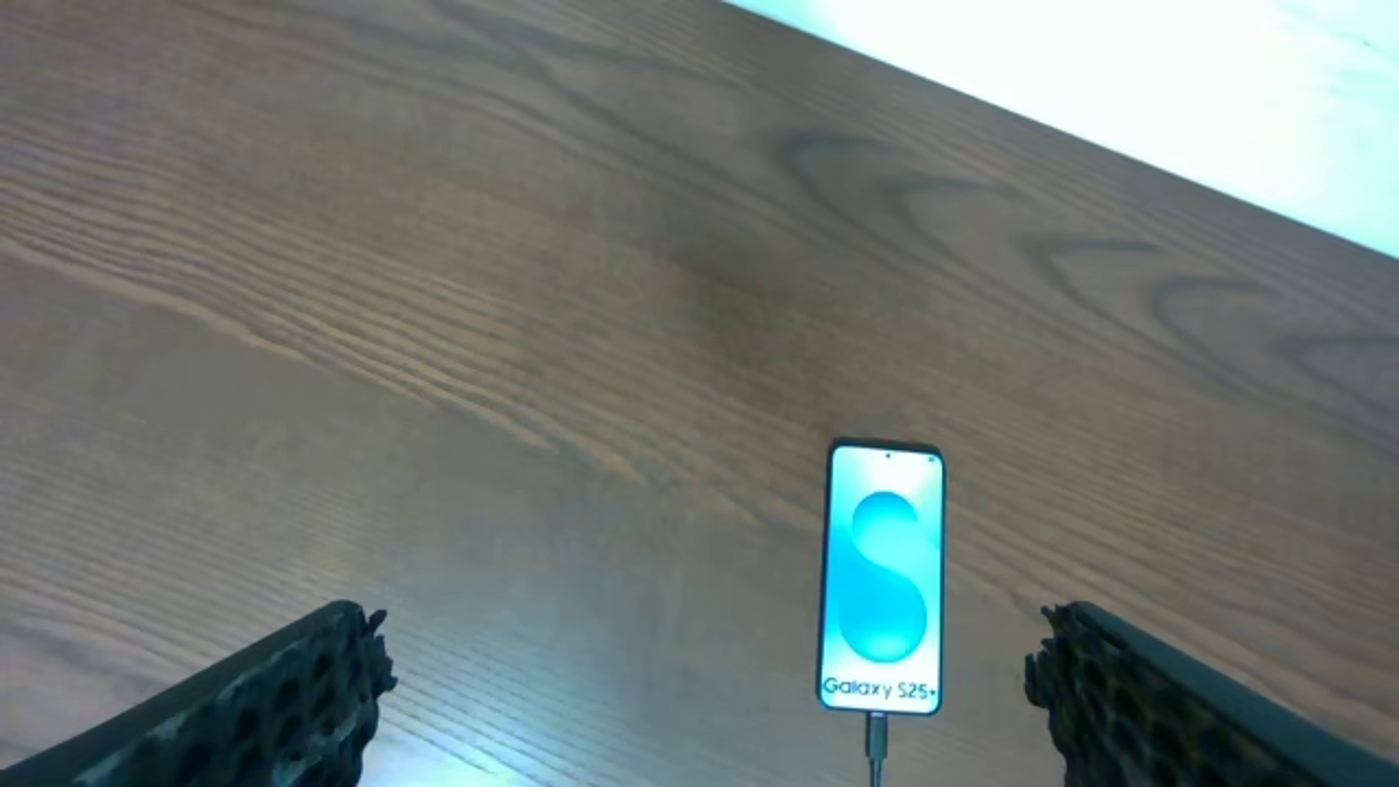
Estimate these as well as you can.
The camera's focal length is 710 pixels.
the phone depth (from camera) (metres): 0.447
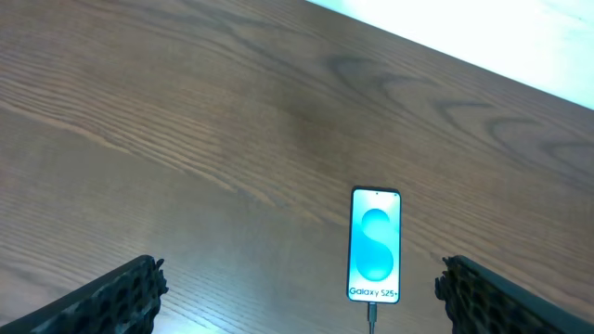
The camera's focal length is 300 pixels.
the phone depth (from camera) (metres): 0.447
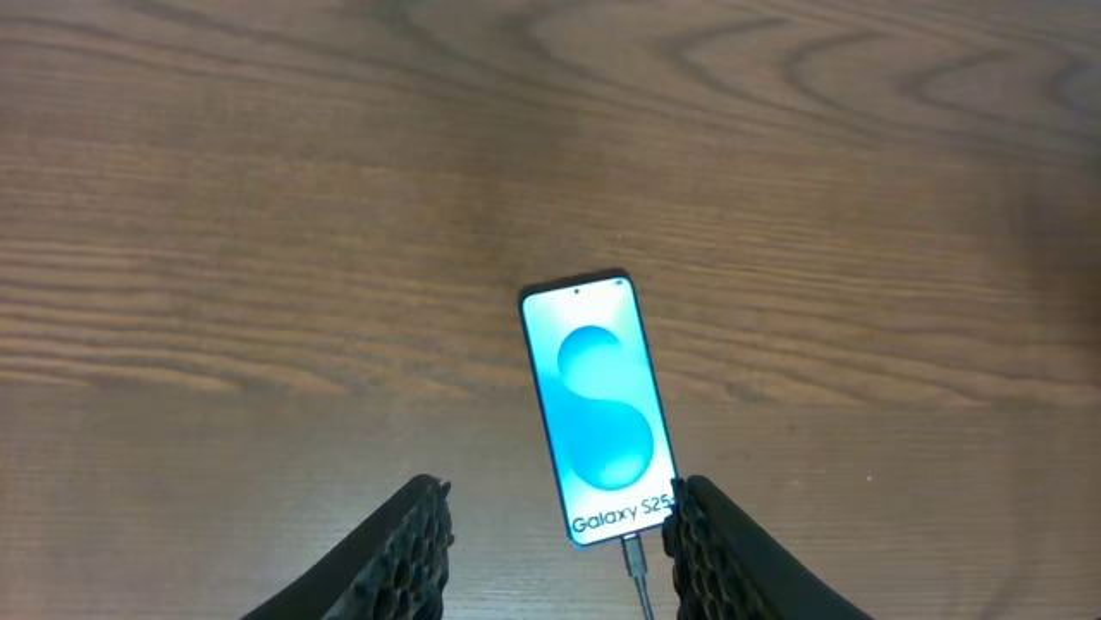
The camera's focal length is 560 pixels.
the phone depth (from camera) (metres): 0.346
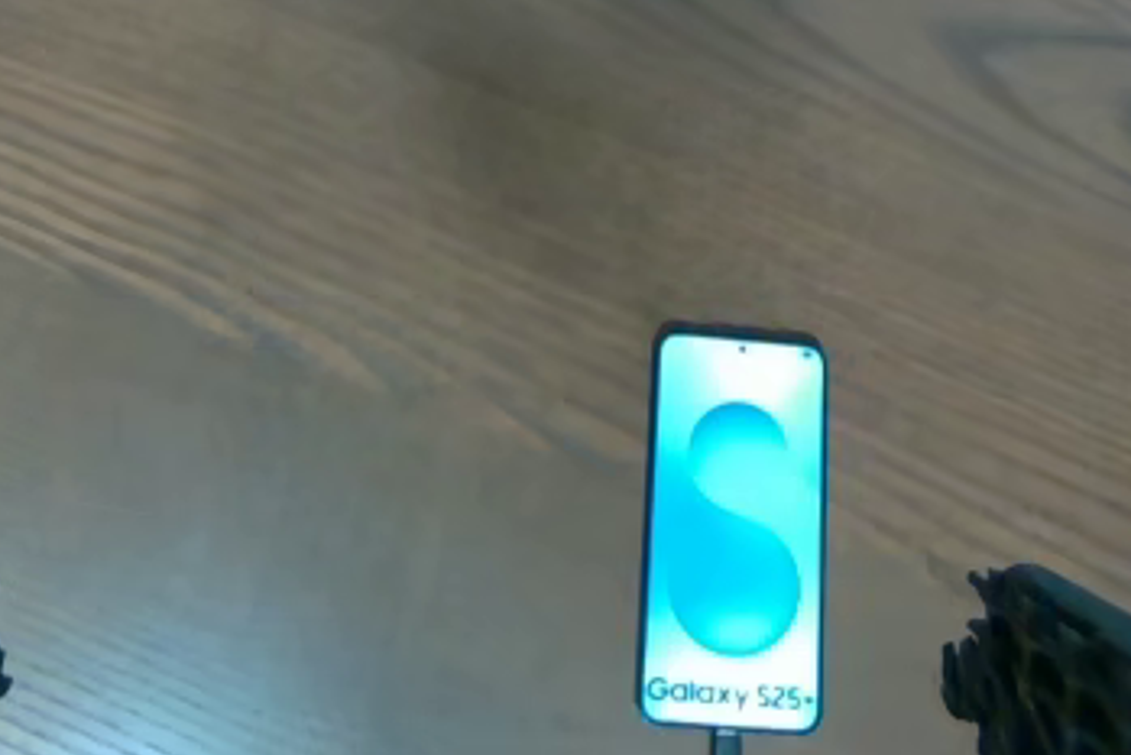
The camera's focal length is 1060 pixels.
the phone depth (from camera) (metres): 0.444
